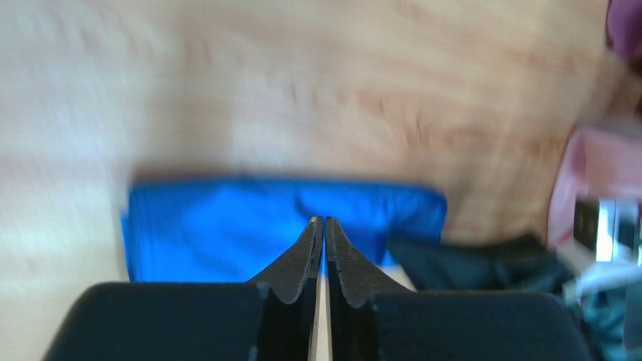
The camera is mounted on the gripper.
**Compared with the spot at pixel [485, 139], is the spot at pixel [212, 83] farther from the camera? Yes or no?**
no

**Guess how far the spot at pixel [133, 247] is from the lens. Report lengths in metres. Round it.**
Roughly 0.20 metres.

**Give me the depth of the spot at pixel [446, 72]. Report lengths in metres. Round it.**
The depth is 0.26 metres.

